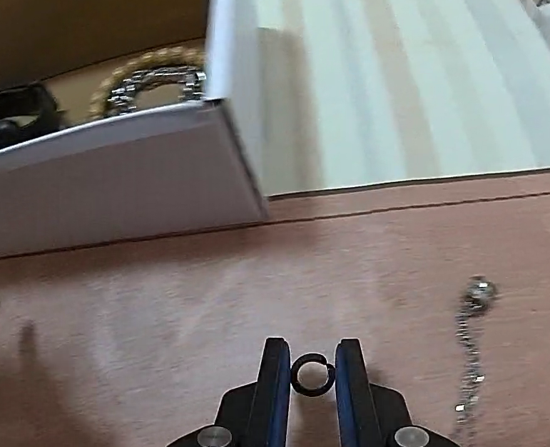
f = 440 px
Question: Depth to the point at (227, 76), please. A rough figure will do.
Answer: Depth: 11 cm.

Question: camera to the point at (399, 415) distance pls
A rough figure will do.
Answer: Its depth is about 8 cm.

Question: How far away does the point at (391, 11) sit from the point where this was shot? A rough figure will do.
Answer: Looks like 22 cm.

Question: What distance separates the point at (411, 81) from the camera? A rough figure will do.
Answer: Estimated at 19 cm.

